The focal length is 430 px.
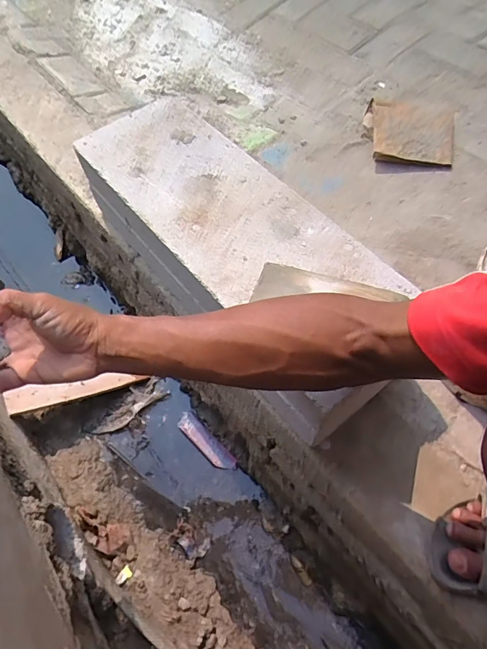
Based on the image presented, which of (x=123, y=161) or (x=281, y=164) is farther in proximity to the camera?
(x=281, y=164)

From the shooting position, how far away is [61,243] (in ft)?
3.85

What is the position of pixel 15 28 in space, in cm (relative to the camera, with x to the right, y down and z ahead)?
(-61.0, -79.0, 115.0)

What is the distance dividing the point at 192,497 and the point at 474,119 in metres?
0.96

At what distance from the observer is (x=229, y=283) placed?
0.54 metres

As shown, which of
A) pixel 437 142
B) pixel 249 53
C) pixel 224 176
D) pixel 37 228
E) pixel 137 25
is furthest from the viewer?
pixel 37 228

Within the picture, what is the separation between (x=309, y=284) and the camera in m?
0.48

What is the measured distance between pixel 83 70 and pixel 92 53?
103mm

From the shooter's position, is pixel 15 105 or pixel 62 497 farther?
pixel 15 105

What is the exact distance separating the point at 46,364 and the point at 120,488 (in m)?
0.59

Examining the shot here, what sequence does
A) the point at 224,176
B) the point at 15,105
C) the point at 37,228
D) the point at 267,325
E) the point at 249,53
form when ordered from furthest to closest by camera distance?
the point at 37,228, the point at 249,53, the point at 15,105, the point at 224,176, the point at 267,325

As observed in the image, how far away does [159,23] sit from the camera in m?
1.18

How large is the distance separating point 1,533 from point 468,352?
47.0cm

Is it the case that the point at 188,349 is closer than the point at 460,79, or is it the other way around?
the point at 188,349

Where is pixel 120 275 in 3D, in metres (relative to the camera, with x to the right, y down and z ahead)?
(-0.262, -0.103, 0.916)

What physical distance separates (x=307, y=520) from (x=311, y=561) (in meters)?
0.09

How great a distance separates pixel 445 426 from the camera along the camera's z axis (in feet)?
1.93

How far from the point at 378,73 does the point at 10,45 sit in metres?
0.92

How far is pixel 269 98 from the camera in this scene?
0.99 meters

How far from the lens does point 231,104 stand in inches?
39.05

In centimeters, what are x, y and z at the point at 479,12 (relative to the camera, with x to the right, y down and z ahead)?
(56.2, -74.6, 102.8)

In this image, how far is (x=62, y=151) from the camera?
0.90 m

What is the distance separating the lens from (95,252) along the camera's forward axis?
1022 mm
